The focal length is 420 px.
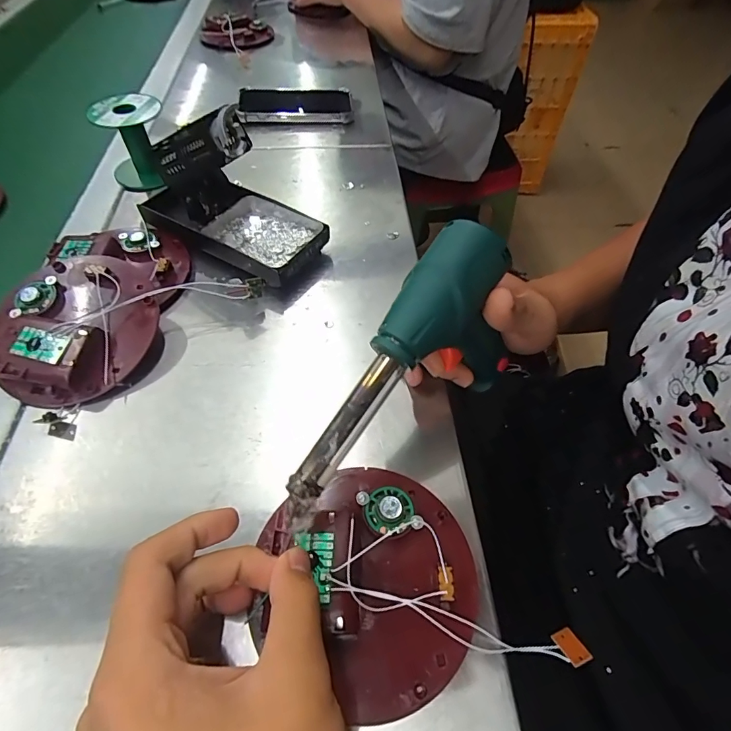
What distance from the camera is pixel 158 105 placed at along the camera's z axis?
0.44 metres

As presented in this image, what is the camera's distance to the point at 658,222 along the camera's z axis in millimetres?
280

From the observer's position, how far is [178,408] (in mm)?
300

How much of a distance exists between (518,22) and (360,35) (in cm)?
28.6

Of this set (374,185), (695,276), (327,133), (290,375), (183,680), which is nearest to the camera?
(183,680)

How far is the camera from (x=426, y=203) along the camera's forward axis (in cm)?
99.7

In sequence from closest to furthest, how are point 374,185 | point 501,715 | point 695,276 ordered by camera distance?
point 501,715, point 695,276, point 374,185

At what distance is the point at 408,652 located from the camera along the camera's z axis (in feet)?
0.70

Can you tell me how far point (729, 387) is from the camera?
190 mm

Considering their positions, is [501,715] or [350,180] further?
[350,180]

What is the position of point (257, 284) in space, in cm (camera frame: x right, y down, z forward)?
(-8.7, -6.5, 34.1)

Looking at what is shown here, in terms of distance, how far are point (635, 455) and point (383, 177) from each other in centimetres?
36.6

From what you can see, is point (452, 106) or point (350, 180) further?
point (452, 106)

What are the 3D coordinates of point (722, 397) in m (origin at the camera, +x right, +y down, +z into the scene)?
(0.163, 0.014, 0.194)

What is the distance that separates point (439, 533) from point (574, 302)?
0.20 m

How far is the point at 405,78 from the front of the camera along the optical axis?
814 mm

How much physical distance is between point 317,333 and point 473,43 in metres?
0.66

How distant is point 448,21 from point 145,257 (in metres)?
0.61

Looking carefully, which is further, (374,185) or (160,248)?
(374,185)

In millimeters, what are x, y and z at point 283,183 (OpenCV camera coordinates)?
(-90, -198, 463)

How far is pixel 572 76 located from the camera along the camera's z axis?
4.670 ft

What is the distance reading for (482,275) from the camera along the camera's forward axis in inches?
8.88

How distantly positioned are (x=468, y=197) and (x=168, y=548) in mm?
1013
